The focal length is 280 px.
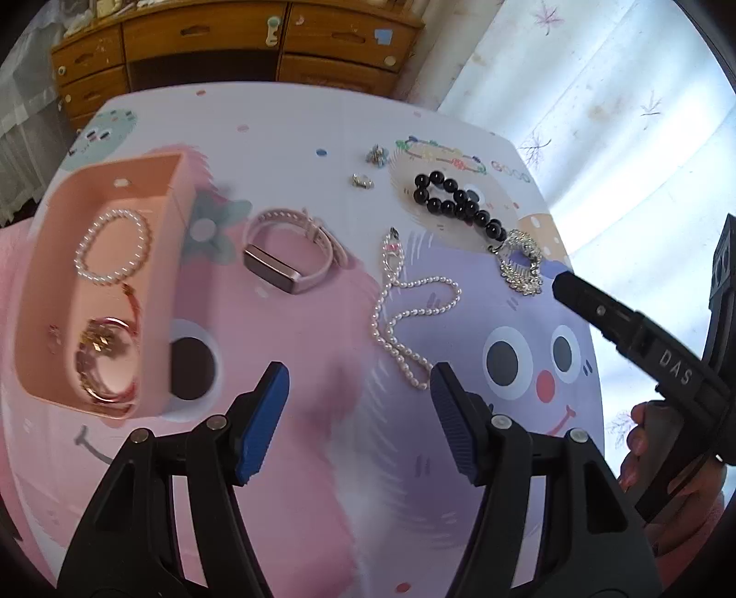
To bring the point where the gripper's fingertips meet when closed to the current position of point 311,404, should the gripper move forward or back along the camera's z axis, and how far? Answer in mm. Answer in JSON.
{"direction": "forward", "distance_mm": 42}

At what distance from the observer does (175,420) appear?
0.141 m

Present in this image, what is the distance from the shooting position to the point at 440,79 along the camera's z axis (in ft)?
1.551

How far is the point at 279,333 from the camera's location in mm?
185

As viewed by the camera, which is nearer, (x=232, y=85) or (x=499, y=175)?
(x=232, y=85)

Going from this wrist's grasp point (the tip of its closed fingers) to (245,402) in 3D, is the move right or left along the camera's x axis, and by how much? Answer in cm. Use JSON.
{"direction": "left", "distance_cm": 3.9}

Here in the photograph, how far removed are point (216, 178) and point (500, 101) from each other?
1.628 ft

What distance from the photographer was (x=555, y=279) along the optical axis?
14.0 centimetres

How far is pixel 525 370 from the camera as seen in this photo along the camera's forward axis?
23.0 cm

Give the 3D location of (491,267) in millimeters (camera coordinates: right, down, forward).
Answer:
(132, -21, 264)

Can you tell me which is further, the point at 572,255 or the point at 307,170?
the point at 572,255

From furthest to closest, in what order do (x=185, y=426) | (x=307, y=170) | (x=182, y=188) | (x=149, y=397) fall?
(x=307, y=170)
(x=182, y=188)
(x=185, y=426)
(x=149, y=397)

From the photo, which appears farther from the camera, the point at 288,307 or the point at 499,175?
the point at 499,175

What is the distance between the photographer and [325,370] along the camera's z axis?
18.4cm

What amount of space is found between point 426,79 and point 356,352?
671 mm

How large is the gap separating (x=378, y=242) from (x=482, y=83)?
1.354 ft

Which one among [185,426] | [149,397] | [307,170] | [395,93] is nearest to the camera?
[149,397]

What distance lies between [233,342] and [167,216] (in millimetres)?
95

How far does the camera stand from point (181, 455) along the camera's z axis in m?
0.060

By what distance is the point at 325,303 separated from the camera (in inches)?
7.95

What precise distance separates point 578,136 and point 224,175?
0.451m

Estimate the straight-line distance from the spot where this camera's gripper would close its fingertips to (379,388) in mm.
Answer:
69

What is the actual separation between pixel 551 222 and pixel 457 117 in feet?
0.906

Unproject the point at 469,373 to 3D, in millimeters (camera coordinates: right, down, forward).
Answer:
(89, 70, 213)

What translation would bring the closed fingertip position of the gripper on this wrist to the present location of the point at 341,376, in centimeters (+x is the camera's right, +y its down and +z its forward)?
(-1.3, 2.5, 5.4)

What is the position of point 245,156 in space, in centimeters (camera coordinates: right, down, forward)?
(-11.0, -12.7, 23.4)

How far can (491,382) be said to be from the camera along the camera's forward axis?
0.707ft
